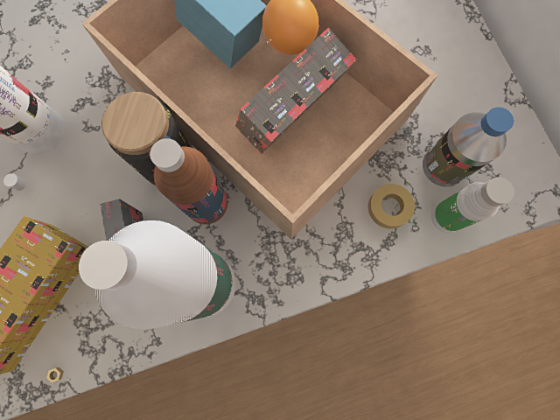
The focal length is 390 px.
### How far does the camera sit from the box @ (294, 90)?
502 mm

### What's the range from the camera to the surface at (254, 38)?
557 mm

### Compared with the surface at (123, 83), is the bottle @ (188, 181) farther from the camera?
no

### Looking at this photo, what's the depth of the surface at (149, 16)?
566 mm

